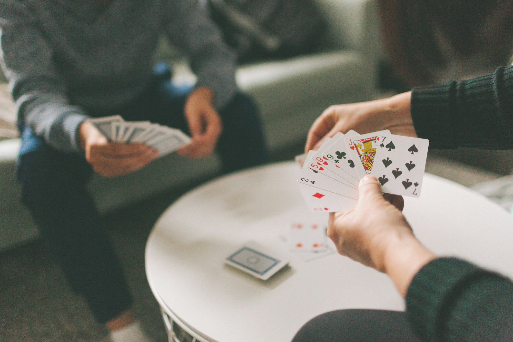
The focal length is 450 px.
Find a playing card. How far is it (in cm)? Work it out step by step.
Position in the image: (401, 165)
Endpoints: (395, 194), (407, 136)
Apparent span = sqrt((407 - 395)**2 + (194 - 136)**2) = 59 px
Real span ~ 8.8 cm
Distance from the camera = focal length * real span / apparent span = 450 * 8.8 / 59 = 67.1 cm
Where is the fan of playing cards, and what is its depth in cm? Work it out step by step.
Position in the image: (358, 162)
Endpoints: (299, 182), (426, 153)
Apparent span = sqrt((426 - 299)**2 + (182 - 153)**2) = 130 px
Real span ~ 20.3 cm
Distance from the camera = focal length * real span / apparent span = 450 * 20.3 / 130 = 70.3 cm
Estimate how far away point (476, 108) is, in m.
0.735
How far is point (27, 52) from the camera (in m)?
1.014
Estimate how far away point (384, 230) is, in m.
0.569
